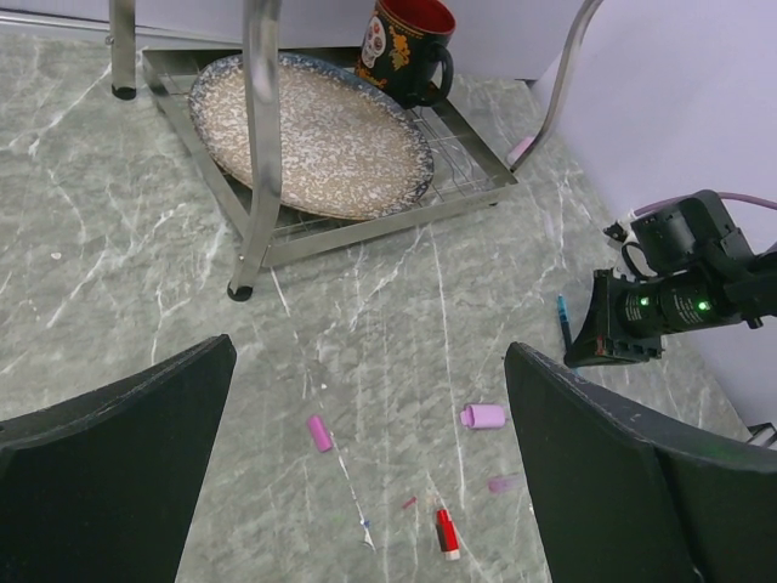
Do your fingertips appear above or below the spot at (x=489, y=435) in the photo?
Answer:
above
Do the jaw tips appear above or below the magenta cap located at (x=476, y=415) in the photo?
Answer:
above
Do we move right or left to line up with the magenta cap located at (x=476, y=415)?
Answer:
right
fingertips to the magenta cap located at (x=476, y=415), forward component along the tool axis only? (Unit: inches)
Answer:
5.1
